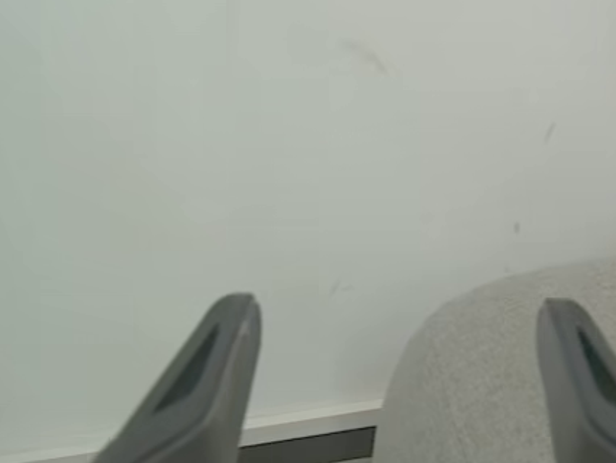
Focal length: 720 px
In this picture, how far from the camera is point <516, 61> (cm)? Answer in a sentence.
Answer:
Relative to the camera, point <516, 61> sits at a depth of 58.6 cm.
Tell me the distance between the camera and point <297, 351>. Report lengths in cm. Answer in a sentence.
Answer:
The distance between the camera and point <297, 351> comes out to 70.4 cm.
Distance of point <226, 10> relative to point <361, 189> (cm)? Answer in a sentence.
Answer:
The distance of point <361, 189> from point <226, 10> is about 18.2 cm.
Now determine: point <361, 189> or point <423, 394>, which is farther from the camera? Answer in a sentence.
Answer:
Of point <361, 189> and point <423, 394>, the more distant from the viewpoint is point <361, 189>.
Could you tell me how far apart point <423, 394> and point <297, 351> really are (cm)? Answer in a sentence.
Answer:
The actual distance between point <423, 394> and point <297, 351> is close to 34.1 cm.
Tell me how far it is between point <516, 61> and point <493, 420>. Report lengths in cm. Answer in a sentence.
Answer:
The estimated distance from point <493, 420> to point <516, 61> is 36.6 cm.
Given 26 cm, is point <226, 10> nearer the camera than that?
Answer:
No.
